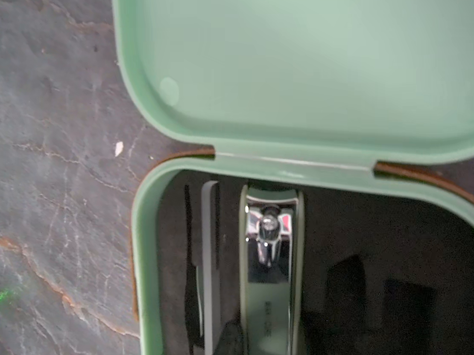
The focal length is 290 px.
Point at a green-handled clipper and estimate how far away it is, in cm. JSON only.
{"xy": [272, 217], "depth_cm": 8.1}
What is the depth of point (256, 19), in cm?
7.1
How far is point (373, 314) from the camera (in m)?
0.084
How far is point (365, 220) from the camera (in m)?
0.079
